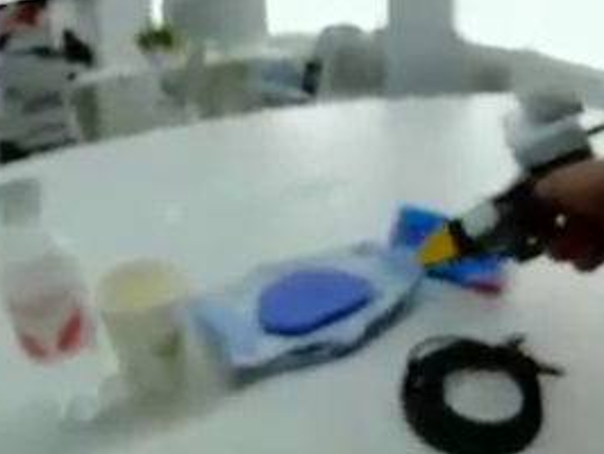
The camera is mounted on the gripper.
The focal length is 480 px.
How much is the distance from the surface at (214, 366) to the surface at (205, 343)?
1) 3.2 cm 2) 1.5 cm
1
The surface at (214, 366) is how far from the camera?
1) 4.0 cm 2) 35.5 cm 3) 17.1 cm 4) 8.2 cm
2
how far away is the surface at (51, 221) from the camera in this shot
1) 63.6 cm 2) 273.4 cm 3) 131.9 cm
1
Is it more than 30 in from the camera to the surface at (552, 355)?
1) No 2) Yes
1
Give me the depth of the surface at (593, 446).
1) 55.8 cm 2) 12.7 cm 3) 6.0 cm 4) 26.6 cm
4
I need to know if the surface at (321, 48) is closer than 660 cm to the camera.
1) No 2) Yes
2
